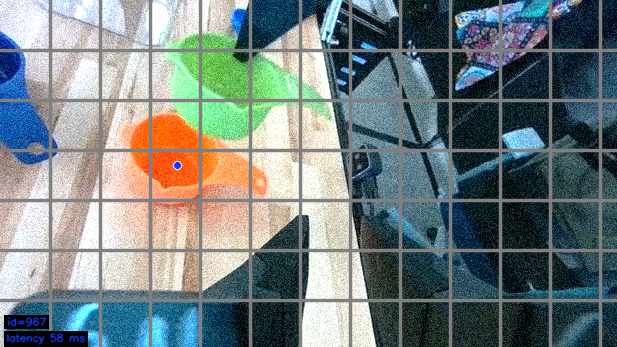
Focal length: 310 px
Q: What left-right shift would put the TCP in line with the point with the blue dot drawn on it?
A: 159 mm left
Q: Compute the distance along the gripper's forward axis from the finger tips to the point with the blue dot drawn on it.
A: 233 mm
